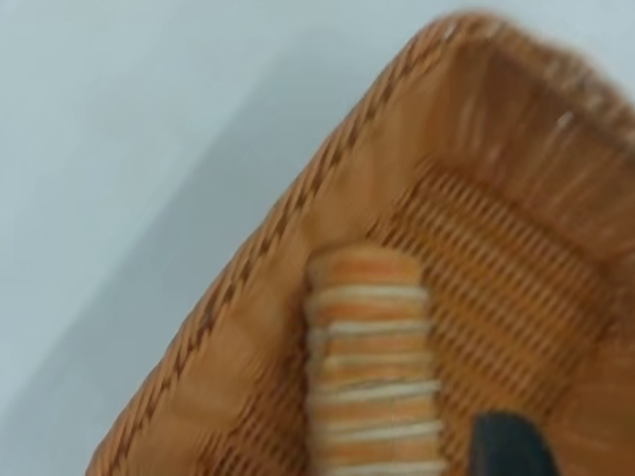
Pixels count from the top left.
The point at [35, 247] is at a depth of 0.526 metres.
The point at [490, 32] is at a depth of 0.463 metres.
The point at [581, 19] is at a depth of 0.578 metres.
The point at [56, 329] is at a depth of 0.515 metres.
